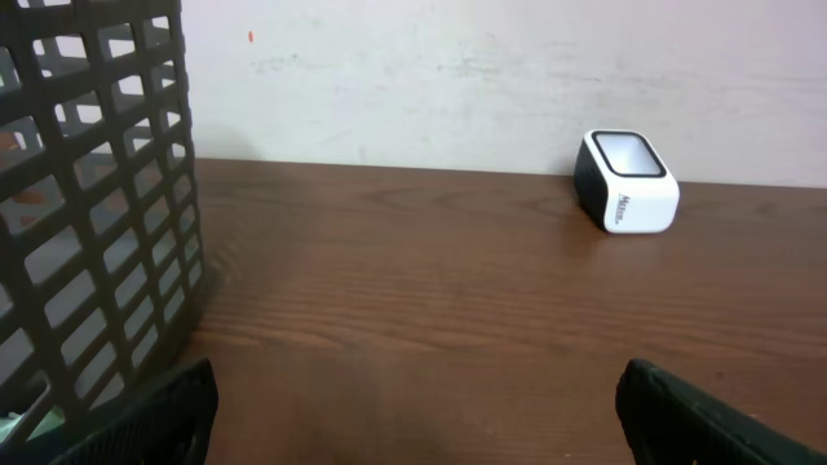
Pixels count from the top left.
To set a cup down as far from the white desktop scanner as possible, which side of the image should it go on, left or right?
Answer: Left
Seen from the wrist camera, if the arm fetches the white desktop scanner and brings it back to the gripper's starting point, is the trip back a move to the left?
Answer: Yes
